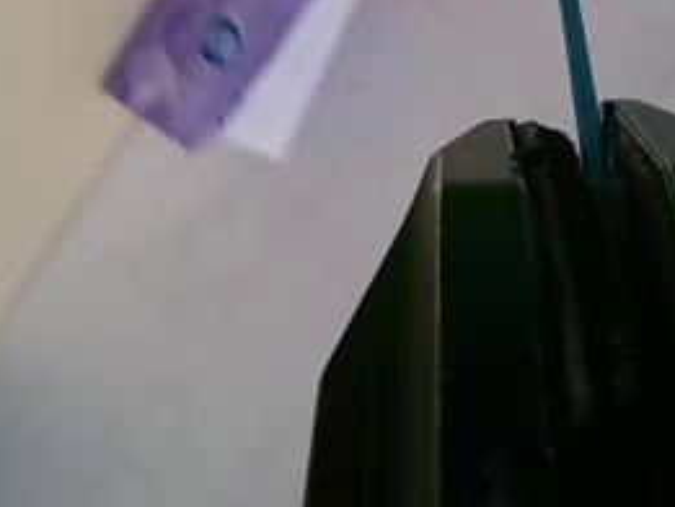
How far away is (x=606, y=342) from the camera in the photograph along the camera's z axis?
2.66 inches

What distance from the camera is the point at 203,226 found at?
2.236 feet

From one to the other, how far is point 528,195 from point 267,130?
56.3cm

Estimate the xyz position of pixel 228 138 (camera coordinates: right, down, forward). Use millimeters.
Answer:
(-66, -71, 624)

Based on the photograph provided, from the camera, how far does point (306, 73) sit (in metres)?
0.611

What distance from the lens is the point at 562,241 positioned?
0.071m

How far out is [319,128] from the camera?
2.111 ft

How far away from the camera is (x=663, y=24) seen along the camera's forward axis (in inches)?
22.95

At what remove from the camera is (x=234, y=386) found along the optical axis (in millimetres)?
718

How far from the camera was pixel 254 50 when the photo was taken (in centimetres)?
54.9

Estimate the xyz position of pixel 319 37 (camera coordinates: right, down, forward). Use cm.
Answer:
(-1.0, -12.6, 58.5)

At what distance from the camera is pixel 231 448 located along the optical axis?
28.81 inches

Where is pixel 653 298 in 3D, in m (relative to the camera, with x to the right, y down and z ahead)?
(0.021, 0.003, 0.068)
